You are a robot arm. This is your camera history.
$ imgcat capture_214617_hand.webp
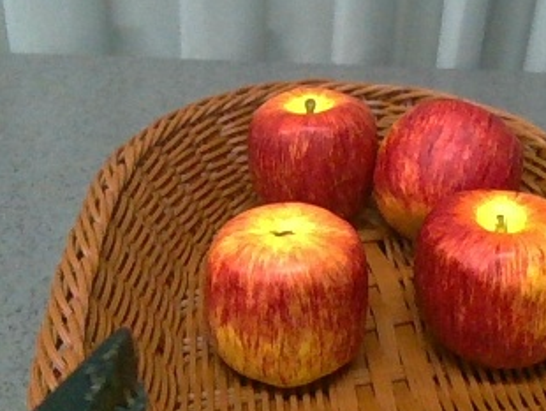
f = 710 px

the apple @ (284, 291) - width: 6 cm.
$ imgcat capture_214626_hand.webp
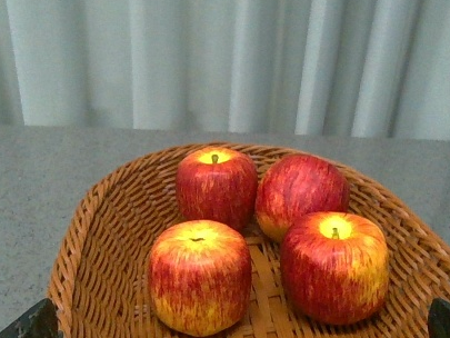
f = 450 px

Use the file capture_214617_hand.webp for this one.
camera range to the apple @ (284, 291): 25 cm.
